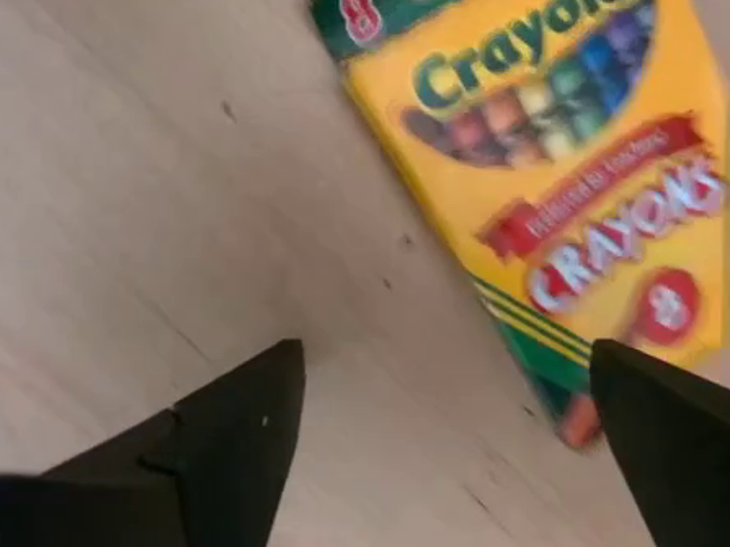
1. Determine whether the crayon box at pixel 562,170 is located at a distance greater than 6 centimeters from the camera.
yep
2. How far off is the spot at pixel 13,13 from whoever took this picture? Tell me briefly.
About 9.9 centimeters.
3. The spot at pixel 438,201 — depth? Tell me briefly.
Somewhere near 11.2 centimeters.
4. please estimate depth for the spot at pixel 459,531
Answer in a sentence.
The camera is 12.6 centimeters from the spot at pixel 459,531.
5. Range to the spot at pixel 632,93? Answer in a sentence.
That's 11.4 centimeters.
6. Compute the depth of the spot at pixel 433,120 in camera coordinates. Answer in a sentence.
It's roughly 11.0 centimeters from the lens.
